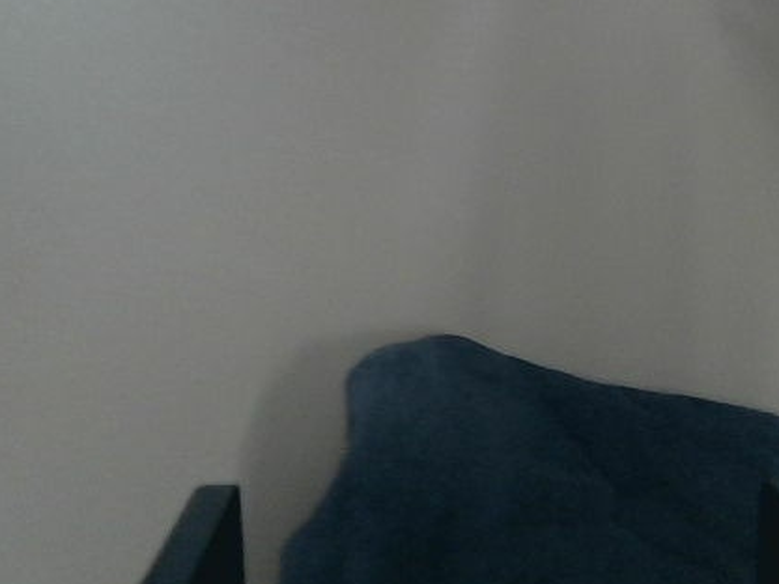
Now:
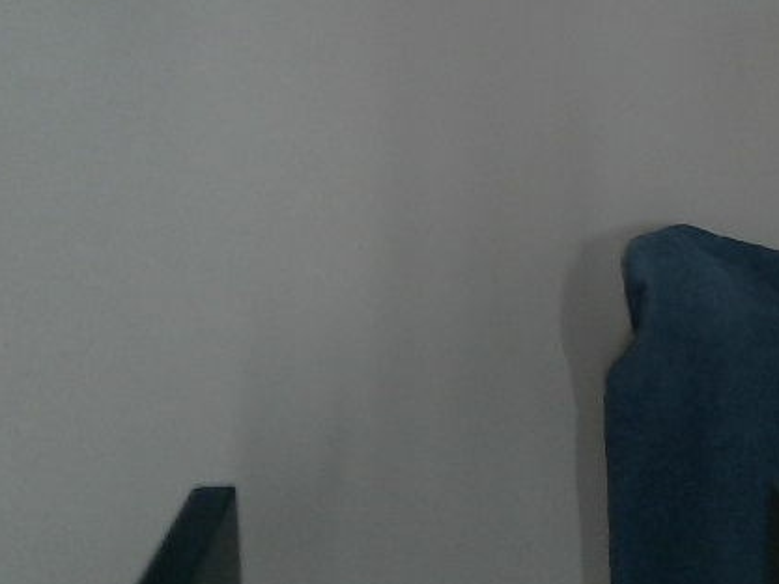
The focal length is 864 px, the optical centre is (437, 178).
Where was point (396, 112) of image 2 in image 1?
[50, 149]
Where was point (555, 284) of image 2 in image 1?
[235, 406]
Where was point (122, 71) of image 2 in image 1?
out of view
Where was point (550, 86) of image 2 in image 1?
[294, 135]
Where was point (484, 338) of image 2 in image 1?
[97, 478]
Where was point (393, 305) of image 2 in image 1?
out of view
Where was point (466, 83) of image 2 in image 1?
[168, 119]
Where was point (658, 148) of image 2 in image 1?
[438, 229]
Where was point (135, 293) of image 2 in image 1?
out of view
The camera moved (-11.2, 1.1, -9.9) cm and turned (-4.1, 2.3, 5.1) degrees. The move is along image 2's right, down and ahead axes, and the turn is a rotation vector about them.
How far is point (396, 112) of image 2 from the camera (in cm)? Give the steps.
Match in image 1: (50, 149)
Lens distortion: small
Corrected for the turn = (50, 149) rotated by (4.1, -2.3, -5.1) degrees = (2, 123)
Disparity in x = 2 - 396 = -394 px
Pixels from centre = 2 - 437 = -435 px
Depth = (focal length · move right - pixels from centre · move ahead) / disparity = (864 · (-11.2) - (-435) · (-9.9)) / (-394) = (-9676.8 - 4306.5) / (-394) = -13983.3 / (-394) = 35.5 cm
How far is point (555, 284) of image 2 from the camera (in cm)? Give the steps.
Match in image 1: (235, 406)
Lens distortion: small
Corrected for the turn = (235, 406) rotated by (4.1, -2.3, -5.1) degrees = (220, 361)
Disparity in x = 220 - 555 = -335 px
Pixels from centre = 220 - 437 = -217 px
Depth = (focal length · move right - pixels from centre · move ahead) / disparity = (864 · (-11.2) - (-217) · (-9.9)) / (-335) = (-9676.8 - 2148.3) / (-335) = -11825.1 / (-335) = 35.3 cm
